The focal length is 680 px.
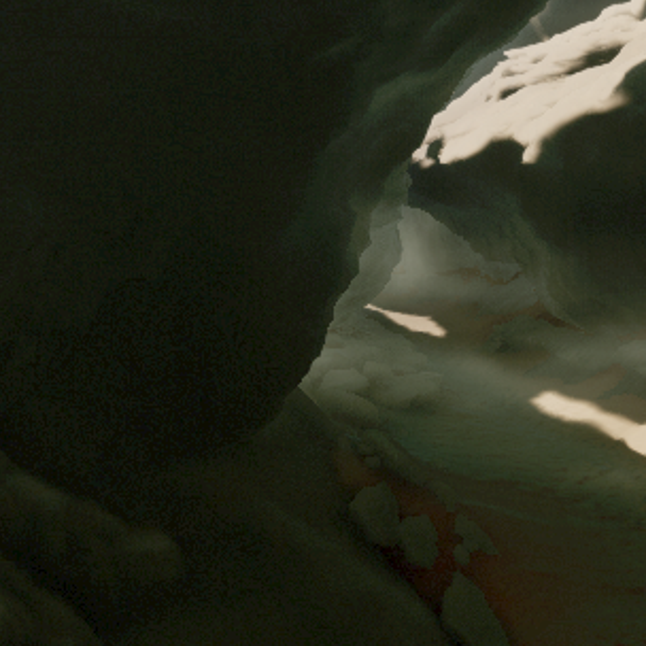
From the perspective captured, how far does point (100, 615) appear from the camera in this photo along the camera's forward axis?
976 cm

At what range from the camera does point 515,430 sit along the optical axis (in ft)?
76.2

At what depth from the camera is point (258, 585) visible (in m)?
11.3

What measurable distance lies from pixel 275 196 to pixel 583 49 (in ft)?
94.3

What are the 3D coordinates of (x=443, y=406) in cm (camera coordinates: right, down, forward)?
(367, 264, 2384)

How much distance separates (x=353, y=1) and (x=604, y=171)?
1647cm

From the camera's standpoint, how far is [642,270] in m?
27.3

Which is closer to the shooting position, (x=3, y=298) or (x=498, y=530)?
(x=3, y=298)

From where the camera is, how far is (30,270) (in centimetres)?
1123

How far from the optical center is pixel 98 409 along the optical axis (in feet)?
37.2

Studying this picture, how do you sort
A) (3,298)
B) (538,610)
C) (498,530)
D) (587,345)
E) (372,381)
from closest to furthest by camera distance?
(3,298), (538,610), (498,530), (372,381), (587,345)

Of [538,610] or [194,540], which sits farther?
[538,610]

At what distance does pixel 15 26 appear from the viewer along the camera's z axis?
13.9m

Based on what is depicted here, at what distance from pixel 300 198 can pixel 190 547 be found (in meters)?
6.38

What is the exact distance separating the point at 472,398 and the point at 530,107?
1291 centimetres

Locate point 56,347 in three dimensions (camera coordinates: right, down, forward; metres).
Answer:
(-4.78, 0.44, 11.56)

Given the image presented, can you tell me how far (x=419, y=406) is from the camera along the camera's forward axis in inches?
912

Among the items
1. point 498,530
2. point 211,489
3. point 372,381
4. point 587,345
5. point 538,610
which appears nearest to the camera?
point 211,489

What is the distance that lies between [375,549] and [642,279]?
19.0 meters

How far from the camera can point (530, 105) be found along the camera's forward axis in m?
30.4

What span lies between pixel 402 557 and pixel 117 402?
229 inches

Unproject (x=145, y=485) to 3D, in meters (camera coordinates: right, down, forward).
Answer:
(-3.09, 2.77, 11.57)

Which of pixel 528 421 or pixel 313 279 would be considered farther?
pixel 528 421
